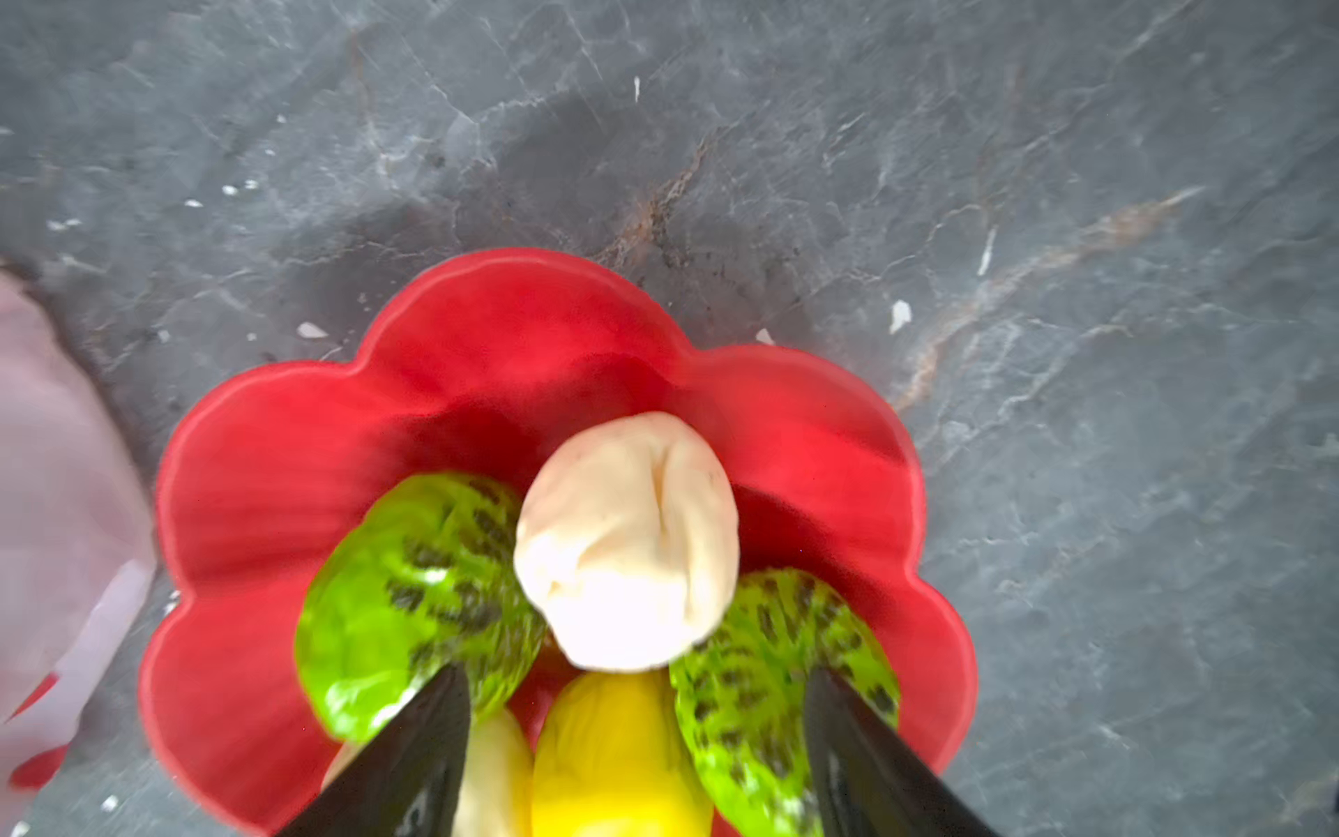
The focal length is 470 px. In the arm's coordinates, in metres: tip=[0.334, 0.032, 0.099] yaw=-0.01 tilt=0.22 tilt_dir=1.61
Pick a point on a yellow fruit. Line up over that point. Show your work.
Yellow fruit: pixel (616, 777)
Spot straight below the gripper: (637, 609)
Offset right in the picture ≈ -0.006 m
Offset up in the picture ≈ -0.062 m
Picture right, in the arm's axes = (cos(yaw), sin(yaw)) = (cos(-0.01), sin(-0.01)) = (1.000, -0.010)
Picture up, in the arm's axes = (-sin(yaw), cos(yaw)) = (0.010, 1.000)
Move = offset right · picture right + offset up · picture up = -0.006 · (1.000, -0.010) + (-0.062) · (0.010, 1.000) = (-0.007, -0.062) m
Goal = tip + move = (0.334, 0.032) + (-0.007, -0.062) = (0.327, -0.030) m
Length of the move = √((-0.007)² + (-0.062)²) = 0.062 m
Lined up before the move (within 0.02 m)? 0.062 ≥ 0.02, so no
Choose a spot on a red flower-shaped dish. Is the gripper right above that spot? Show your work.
Red flower-shaped dish: pixel (518, 347)
Spot straight below the gripper: (637, 609)
Offset right in the picture ≈ -0.035 m
Offset up in the picture ≈ 0.057 m
Picture right, in the arm's axes = (cos(yaw), sin(yaw)) = (cos(-0.01), sin(-0.01)) = (1.000, -0.010)
Picture up, in the arm's axes = (-sin(yaw), cos(yaw)) = (0.010, 1.000)
Move = offset right · picture right + offset up · picture up = -0.035 · (1.000, -0.010) + 0.057 · (0.010, 1.000) = (-0.034, 0.057) m
Goal = tip + move = (0.334, 0.032) + (-0.034, 0.057) = (0.300, 0.089) m
Length of the move = √((-0.034)² + 0.057²) = 0.066 m
Lined up (within 0.02 m)? 0.066 ≥ 0.02, so no
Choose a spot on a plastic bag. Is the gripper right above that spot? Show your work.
Plastic bag: pixel (104, 530)
Spot straight below the gripper: (637, 609)
Offset right in the picture ≈ -0.212 m
Offset up in the picture ≈ -0.014 m, ignoring height (the point only appears above the landing spot because of the viewpoint)
Picture right, in the arm's axes = (cos(yaw), sin(yaw)) = (cos(-0.01), sin(-0.01)) = (1.000, -0.010)
Picture up, in the arm's axes = (-sin(yaw), cos(yaw)) = (0.010, 1.000)
Move = offset right · picture right + offset up · picture up = -0.212 · (1.000, -0.010) + (-0.014) · (0.010, 1.000) = (-0.212, -0.012) m
Goal = tip + move = (0.334, 0.032) + (-0.212, -0.012) = (0.122, 0.020) m
Length of the move = √((-0.212)² + (-0.012)²) = 0.212 m
Lined up (within 0.02 m)? 0.212 ≥ 0.02, so no
